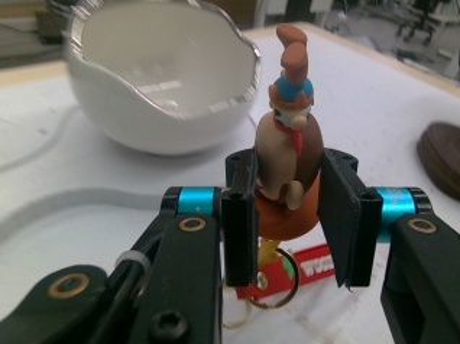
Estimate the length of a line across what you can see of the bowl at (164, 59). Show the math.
True size ≈ 12.7 cm
Edge pixels: (70, 78), (258, 78)
Size in the image = 258 − 70 = 188 px
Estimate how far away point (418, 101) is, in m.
0.460
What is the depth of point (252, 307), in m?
0.185
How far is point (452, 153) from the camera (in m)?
0.304
